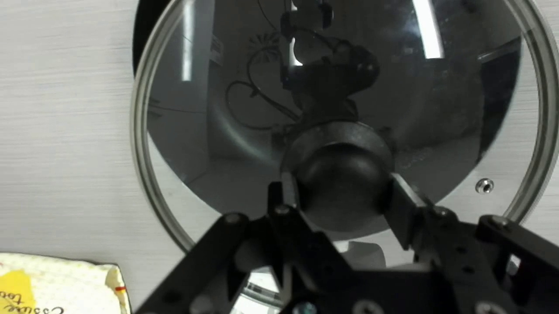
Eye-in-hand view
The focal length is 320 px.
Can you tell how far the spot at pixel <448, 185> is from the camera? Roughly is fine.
21 centimetres or so.
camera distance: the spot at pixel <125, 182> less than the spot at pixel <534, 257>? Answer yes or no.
No
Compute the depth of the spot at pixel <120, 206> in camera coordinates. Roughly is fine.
Around 41 centimetres.
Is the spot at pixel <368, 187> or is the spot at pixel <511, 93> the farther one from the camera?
Looks like the spot at pixel <511, 93>.
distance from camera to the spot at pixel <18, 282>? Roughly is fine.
46 centimetres.
